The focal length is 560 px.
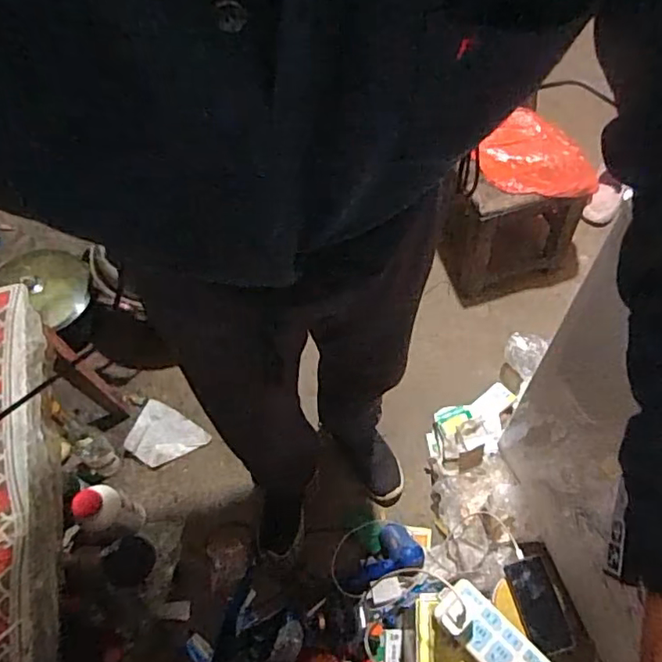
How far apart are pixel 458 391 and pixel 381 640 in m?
0.595

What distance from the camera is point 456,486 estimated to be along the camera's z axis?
1.149 m

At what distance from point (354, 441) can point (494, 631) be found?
0.563m

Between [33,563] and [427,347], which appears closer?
[33,563]

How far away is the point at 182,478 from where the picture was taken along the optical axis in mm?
1328

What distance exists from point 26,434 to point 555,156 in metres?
1.194

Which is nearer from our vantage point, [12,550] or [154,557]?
[12,550]

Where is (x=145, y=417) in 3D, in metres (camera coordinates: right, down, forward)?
(-0.442, 0.228, 1.404)

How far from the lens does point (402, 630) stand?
106.7 centimetres

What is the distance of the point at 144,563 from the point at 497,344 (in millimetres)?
975

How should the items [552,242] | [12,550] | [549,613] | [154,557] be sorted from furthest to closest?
[552,242], [154,557], [549,613], [12,550]

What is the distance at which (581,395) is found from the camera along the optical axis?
1.329 meters

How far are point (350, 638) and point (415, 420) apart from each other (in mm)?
504

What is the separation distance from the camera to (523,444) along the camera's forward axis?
1.202 m

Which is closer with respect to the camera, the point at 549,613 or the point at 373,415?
the point at 549,613

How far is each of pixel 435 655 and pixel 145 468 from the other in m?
0.815

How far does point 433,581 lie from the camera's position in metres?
1.100

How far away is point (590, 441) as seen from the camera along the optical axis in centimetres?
125.0

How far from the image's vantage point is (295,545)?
1182mm

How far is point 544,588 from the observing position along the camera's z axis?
3.054 feet

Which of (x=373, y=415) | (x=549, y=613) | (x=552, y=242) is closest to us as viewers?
(x=549, y=613)

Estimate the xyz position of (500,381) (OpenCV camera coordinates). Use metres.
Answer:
(0.434, 0.141, 1.371)

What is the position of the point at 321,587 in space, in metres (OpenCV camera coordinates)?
(-0.016, 0.540, 1.112)
